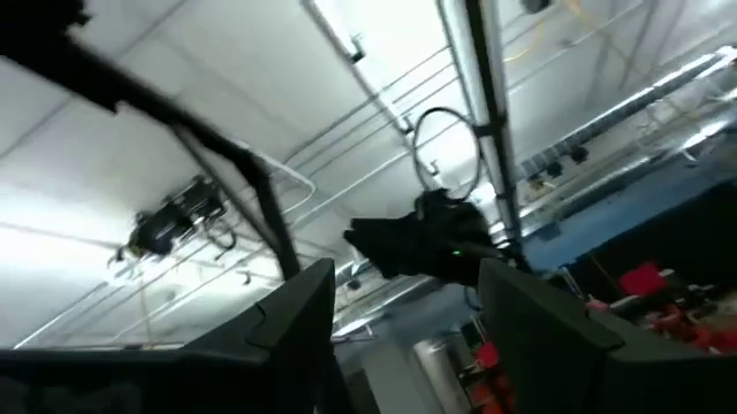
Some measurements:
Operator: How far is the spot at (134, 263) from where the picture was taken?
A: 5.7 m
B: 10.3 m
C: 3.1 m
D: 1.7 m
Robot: C: 3.1 m
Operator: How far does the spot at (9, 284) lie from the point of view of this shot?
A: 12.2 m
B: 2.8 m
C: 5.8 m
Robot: B: 2.8 m
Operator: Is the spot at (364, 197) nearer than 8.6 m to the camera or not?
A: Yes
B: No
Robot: A: Yes
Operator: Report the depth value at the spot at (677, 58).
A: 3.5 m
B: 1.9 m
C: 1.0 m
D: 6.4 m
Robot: A: 3.5 m
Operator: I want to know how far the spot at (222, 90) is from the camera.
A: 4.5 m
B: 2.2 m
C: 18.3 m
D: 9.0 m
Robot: B: 2.2 m
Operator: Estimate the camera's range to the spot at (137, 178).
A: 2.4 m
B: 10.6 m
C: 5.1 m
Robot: A: 2.4 m
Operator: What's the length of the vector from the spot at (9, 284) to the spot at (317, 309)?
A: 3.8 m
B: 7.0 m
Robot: A: 3.8 m
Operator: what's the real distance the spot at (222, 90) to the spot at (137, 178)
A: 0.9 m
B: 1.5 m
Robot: A: 0.9 m
